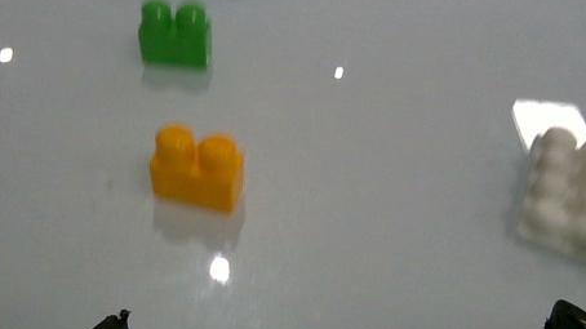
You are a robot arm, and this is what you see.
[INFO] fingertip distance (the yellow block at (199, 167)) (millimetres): 282
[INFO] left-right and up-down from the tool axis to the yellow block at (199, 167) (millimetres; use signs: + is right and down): [-65, 97]
